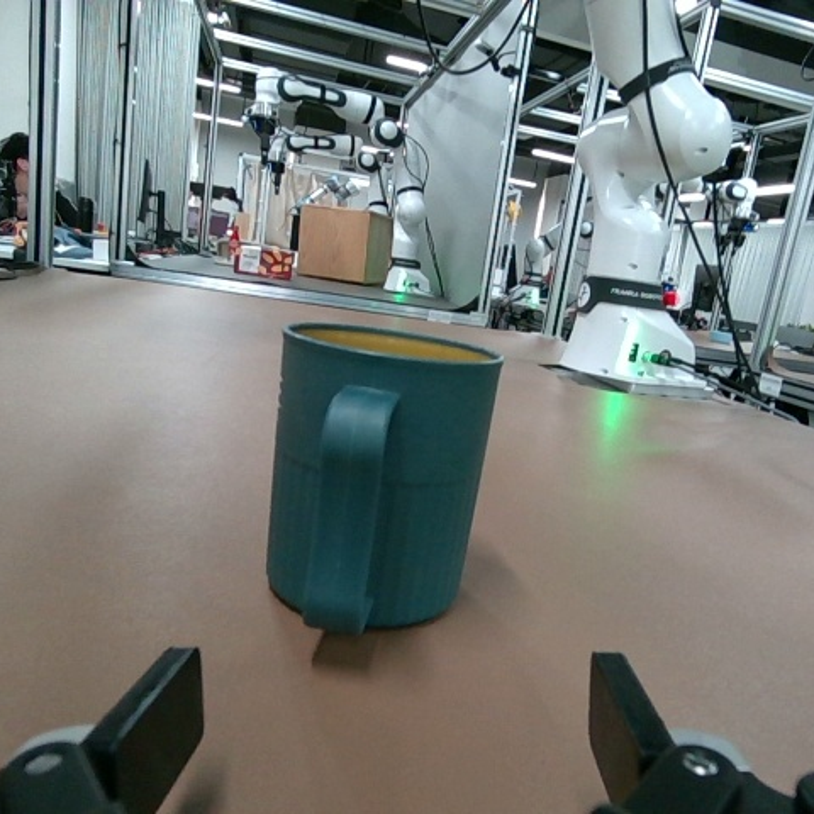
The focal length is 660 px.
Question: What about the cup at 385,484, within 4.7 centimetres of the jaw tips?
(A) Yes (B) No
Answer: (B)

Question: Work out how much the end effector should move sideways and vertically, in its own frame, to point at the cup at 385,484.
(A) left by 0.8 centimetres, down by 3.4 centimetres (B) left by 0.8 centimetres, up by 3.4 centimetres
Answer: (B)

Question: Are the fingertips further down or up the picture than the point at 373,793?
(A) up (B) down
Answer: (A)

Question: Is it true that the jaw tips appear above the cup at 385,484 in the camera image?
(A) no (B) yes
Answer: (A)

